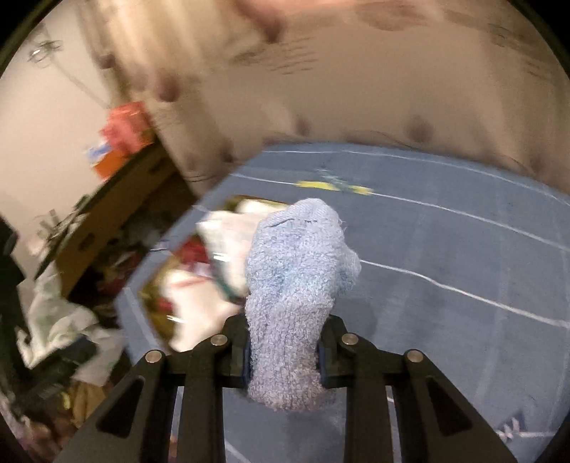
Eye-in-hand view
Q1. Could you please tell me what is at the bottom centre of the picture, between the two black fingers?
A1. A fluffy pale blue cloth

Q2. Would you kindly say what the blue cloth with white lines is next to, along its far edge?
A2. A beige patterned fabric

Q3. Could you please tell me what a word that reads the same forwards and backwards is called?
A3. A palindrome

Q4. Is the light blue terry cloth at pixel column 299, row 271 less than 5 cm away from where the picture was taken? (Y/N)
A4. N.

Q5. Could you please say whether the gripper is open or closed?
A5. Closed on a cloth

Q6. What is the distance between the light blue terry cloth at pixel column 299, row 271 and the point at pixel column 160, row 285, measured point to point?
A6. Approximately 30.5 cm.

